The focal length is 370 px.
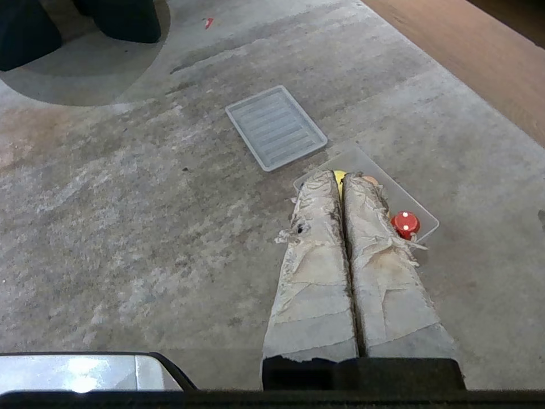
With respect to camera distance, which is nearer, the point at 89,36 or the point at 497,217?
the point at 497,217

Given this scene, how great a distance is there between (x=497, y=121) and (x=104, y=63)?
1.203m

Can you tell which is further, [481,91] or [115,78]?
[115,78]

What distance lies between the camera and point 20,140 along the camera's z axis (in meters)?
1.083

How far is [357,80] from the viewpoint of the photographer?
1.036 metres

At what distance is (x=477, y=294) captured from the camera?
66.2 cm

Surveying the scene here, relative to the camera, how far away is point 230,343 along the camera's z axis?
0.686 meters

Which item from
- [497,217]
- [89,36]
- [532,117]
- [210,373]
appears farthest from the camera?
[89,36]

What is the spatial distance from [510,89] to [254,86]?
0.721 metres

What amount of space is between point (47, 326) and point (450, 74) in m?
1.161

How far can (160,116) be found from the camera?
1060 mm

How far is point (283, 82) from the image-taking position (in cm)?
106.9

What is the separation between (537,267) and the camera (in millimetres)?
670

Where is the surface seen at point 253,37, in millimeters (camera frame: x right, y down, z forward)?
(-61, -552, 1218)

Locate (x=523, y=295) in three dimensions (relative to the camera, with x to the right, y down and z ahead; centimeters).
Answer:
(47.7, 17.3, 64.7)

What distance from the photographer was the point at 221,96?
107.3 cm

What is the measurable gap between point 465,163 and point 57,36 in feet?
4.455

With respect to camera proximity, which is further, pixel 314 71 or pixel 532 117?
pixel 314 71

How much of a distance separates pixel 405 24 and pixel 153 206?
3.189 ft

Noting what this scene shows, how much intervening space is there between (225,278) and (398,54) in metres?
0.838

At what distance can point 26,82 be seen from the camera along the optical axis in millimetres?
1239

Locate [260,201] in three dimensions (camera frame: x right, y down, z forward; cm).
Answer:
(-2.7, -0.7, 85.2)

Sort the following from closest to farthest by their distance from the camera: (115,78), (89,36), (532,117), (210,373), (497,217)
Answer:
(210,373), (497,217), (532,117), (115,78), (89,36)
